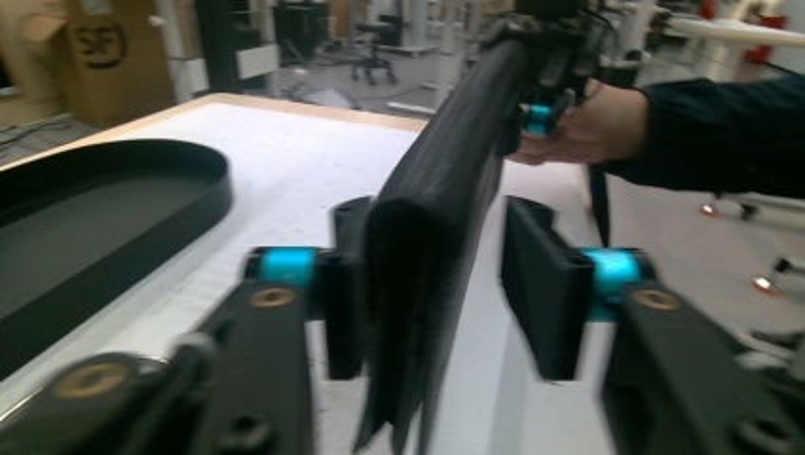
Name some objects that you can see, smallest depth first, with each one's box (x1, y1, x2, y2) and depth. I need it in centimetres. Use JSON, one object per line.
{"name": "black tray", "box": [0, 140, 232, 379], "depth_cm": 30.3}
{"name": "brown cardboard box", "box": [21, 0, 175, 127], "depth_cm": 213.4}
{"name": "brown cardboard box", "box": [0, 0, 63, 129], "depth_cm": 221.3}

